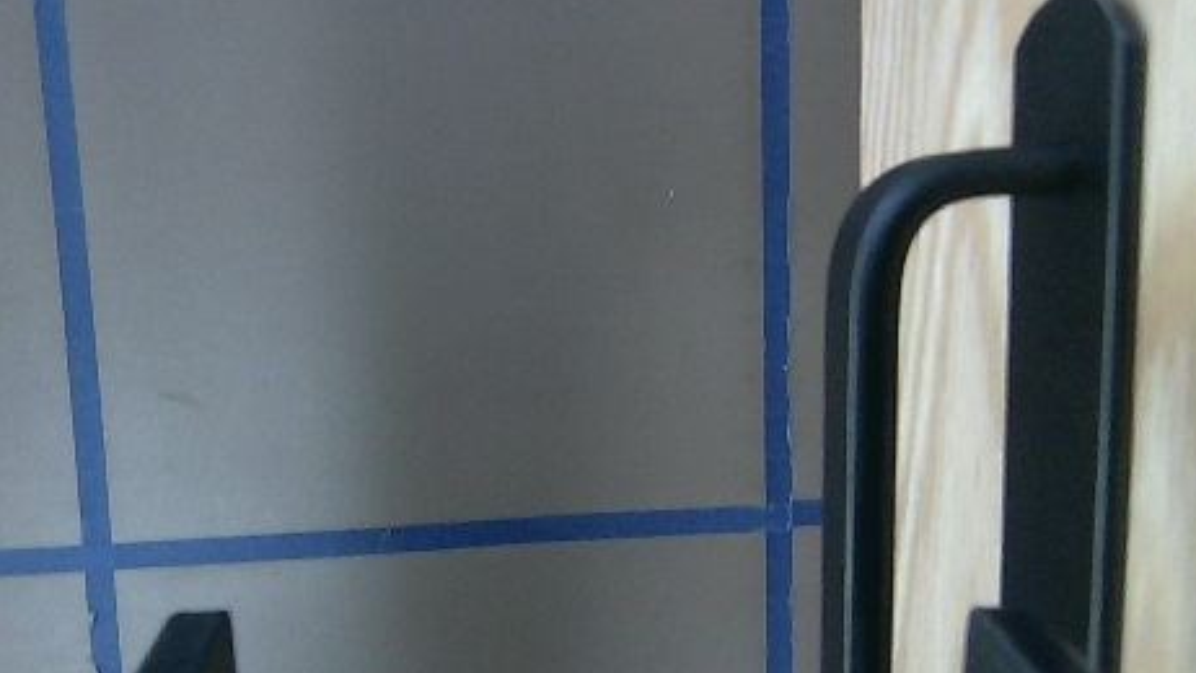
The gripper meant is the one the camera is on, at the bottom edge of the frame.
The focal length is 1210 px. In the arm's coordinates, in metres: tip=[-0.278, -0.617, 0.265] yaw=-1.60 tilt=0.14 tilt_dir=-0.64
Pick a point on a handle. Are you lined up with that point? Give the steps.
Handle: at (1067, 172)
Going straight down, the gripper lands at: (503, 389)
Offset right in the image ~ 0.077 m
Offset up in the image ~ 0.061 m
Image right, in the arm's axes = (cos(yaw), sin(yaw)) = (cos(-1.60), sin(-1.60)) = (-0.029, -1.000)
Image up, in the arm's axes = (-sin(yaw), cos(yaw)) = (1.000, -0.029)
Move = offset right * image right + offset up * image up = 0.077 * (-0.029, -1.000) + 0.061 * (1.000, -0.029) = (0.059, -0.079) m
New position = tip + move = (-0.278, -0.617) + (0.059, -0.079) = (-0.219, -0.696) m
Distance to move = sqrt(0.059**2 + (-0.079)**2) = 0.099 m
Lined up (within 0.02 m)? 0.099 >= 0.02, so no
